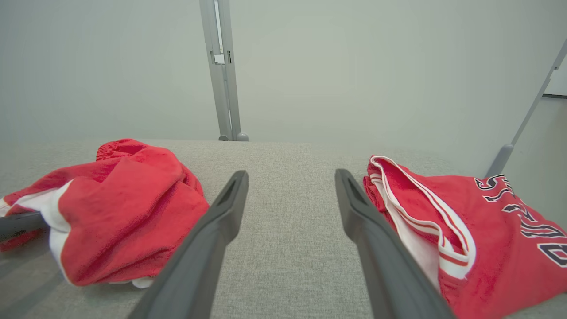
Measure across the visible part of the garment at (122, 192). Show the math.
Actual span: about 14.0 cm
Edges: (57, 261), (164, 148)
Span in pixels = sqrt((164 - 57)^2 + (261 - 148)^2) = 156 px
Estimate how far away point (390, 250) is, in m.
0.07
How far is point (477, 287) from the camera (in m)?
0.17
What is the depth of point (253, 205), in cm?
26.4
